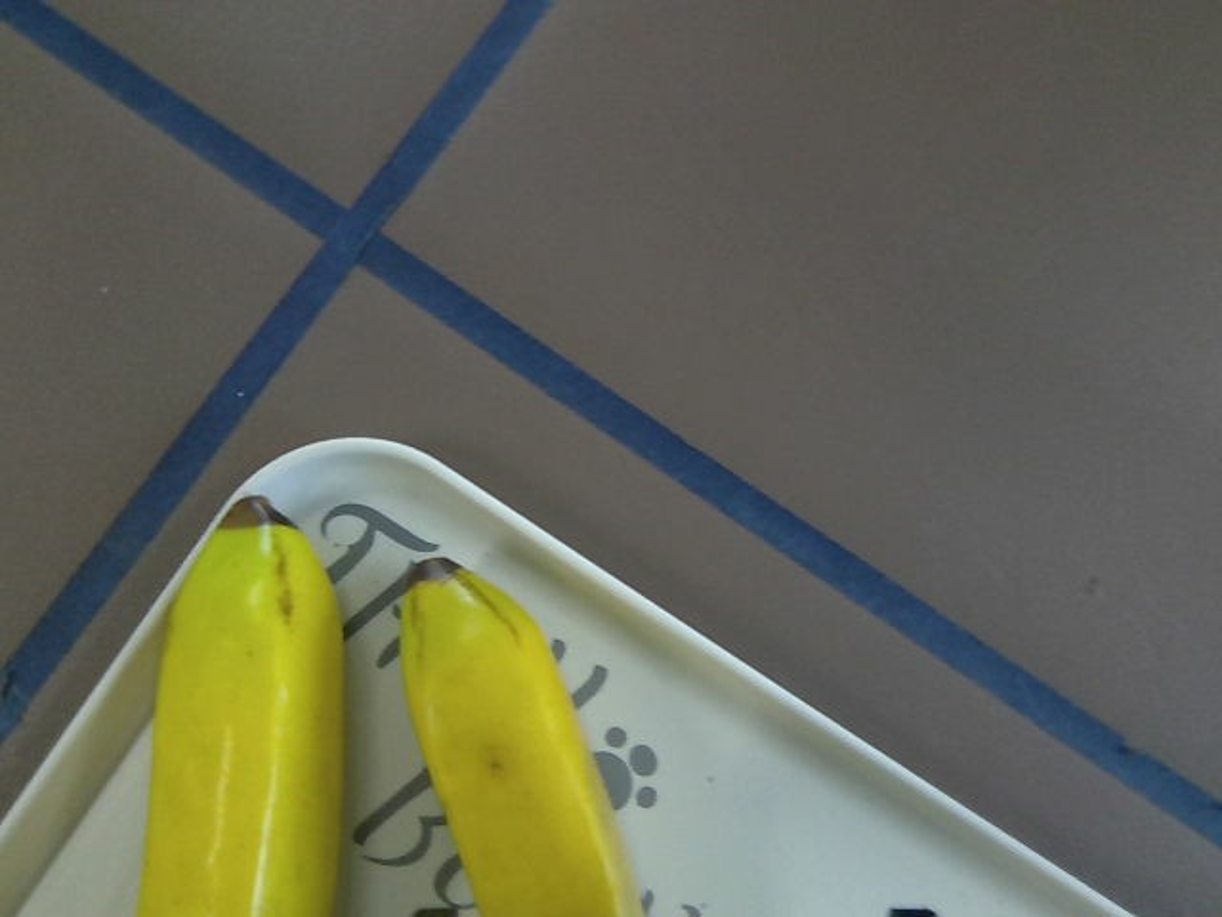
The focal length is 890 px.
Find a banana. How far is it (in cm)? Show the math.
Position in the image: (493, 715)
Edge pixels: (432, 774), (577, 721)
Size in the image = sqrt((577 - 432)**2 + (774 - 721)**2) = 154 px
Physical size ~ 3.1 cm
Distance from the camera = focal length * physical size / size in the image = 890 * 3.1 / 154 = 17.9 cm
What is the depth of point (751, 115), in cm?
23.4
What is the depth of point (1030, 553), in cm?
22.9
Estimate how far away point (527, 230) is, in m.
0.22
